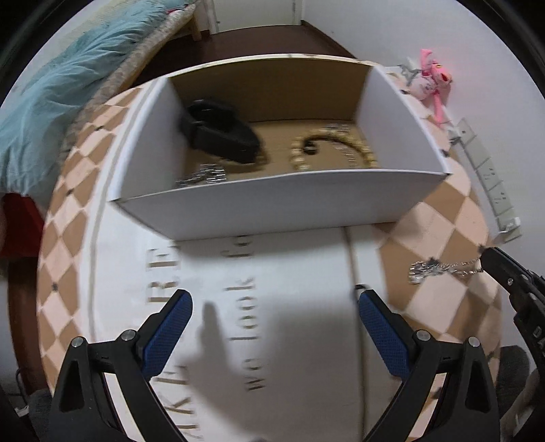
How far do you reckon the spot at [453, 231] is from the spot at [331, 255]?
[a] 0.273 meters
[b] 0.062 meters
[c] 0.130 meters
c

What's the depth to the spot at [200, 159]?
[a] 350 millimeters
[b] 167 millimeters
b

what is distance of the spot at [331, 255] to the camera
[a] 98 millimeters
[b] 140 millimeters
b

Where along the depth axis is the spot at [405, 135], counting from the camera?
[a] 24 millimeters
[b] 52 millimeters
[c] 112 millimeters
c

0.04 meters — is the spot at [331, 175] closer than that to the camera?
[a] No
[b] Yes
a

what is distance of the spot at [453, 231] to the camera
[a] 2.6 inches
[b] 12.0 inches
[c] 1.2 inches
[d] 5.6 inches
d

